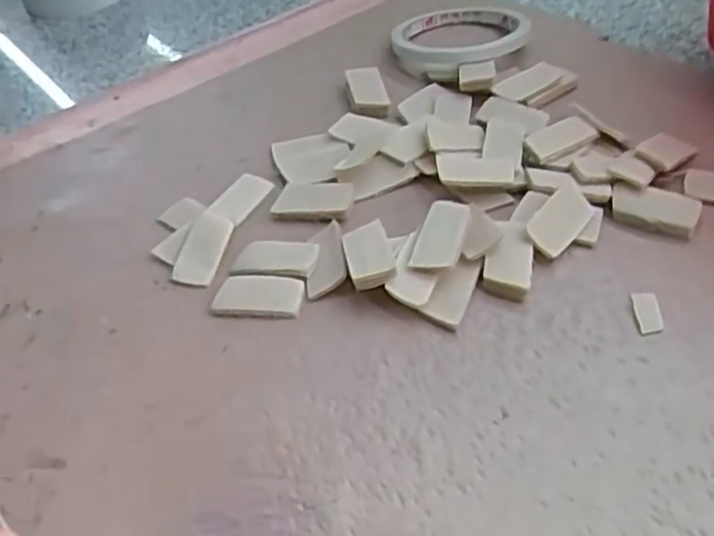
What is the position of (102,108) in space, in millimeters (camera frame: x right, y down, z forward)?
(-178, -112, 482)

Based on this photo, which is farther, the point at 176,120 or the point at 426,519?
the point at 176,120

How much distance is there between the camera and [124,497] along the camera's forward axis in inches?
11.11

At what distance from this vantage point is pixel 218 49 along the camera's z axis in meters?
0.506

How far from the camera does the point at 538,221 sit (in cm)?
34.2

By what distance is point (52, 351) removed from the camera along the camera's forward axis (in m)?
0.340

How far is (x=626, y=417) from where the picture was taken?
0.285 meters

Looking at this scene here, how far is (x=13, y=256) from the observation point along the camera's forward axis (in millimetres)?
389

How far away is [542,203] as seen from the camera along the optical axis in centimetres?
34.9

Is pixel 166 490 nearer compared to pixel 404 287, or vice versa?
pixel 166 490

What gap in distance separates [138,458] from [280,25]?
14.36 inches

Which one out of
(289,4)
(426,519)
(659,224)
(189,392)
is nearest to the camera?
(426,519)

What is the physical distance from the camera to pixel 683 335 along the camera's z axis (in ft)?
1.022

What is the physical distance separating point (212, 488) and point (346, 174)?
18.6cm

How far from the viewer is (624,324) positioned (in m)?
0.315

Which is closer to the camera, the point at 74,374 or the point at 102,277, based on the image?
the point at 74,374

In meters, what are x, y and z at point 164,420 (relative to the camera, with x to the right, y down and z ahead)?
(-0.085, 0.067, 0.303)

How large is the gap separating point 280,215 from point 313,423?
13.1 centimetres

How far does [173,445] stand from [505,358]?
15.0cm

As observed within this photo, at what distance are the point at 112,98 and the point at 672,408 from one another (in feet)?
1.338

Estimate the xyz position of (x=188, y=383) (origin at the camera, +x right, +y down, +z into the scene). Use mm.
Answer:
(-77, 53, 316)

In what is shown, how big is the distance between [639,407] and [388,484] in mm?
110

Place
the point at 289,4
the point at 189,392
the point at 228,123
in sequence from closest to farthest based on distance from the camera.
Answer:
the point at 189,392 → the point at 228,123 → the point at 289,4
